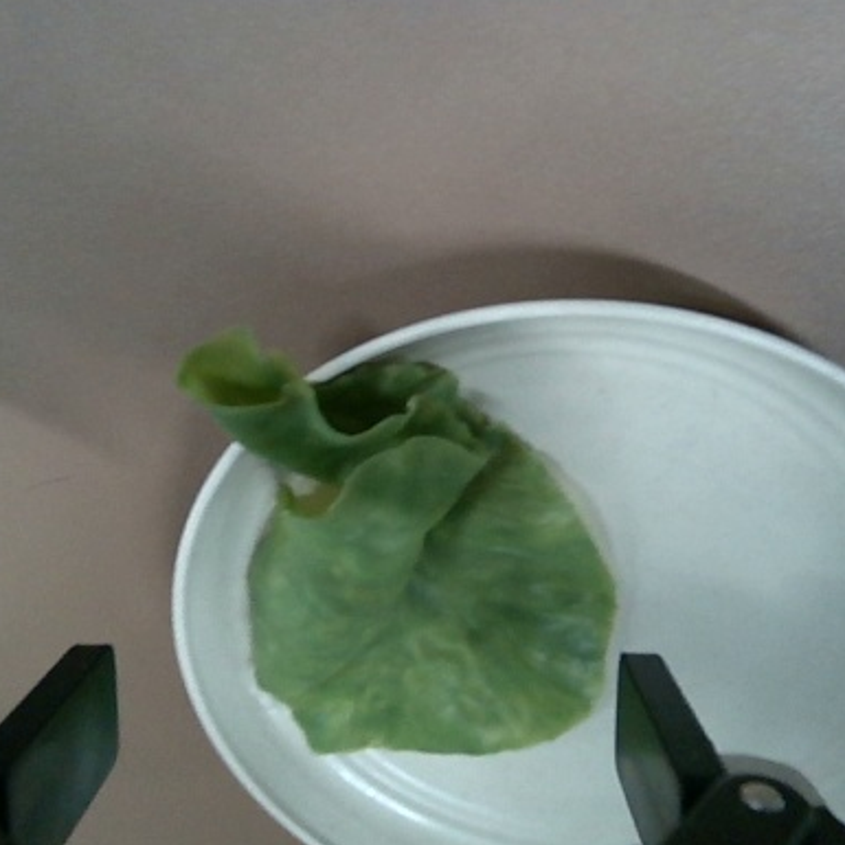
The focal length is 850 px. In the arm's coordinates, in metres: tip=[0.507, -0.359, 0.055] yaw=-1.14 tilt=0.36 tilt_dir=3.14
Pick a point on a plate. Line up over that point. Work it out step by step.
Plate: pixel (810, 538)
Where the gripper would land: (403, 570)
Error right in the picture ≈ 0.094 m
Error up in the picture ≈ 0.006 m
Picture right, in the arm's axes = (cos(yaw), sin(yaw)) = (cos(-1.14), sin(-1.14)) = (0.418, -0.909)
Picture up, in the arm's axes = (-sin(yaw), cos(yaw)) = (0.909, 0.418)
Move = error right × picture right + error up × picture up = 0.094 × (0.418, -0.909) + 0.006 × (0.909, 0.418) = (0.045, -0.083) m
New position = tip + move = (0.507, -0.359) + (0.045, -0.083) = (0.552, -0.442) m
Length of the move = √(0.045² + (-0.083)²) = 0.094 m
Already lined up (within 0.02 m)? 0.094 ≥ 0.02, so no
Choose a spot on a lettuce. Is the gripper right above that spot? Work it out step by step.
Lettuce: pixel (426, 593)
Where the gripper would land: (403, 570)
Error right in the picture ≈ 0.003 m
Error up in the picture ≈ -0.015 m
Picture right, in the arm's axes = (cos(yaw), sin(yaw)) = (cos(-1.14), sin(-1.14)) = (0.418, -0.909)
Picture up, in the arm's axes = (-sin(yaw), cos(yaw)) = (0.909, 0.418)
Move = error right × picture right + error up × picture up = 0.003 × (0.418, -0.909) + (-0.015) × (0.909, 0.418) = (-0.012, -0.009) m
New position = tip + move = (0.507, -0.359) + (-0.012, -0.009) = (0.495, -0.368) m
Length of the move = √((-0.012)² + (-0.009)²) = 0.015 m
Lined up (within 0.02 m)? 0.015 < 0.02, so yes
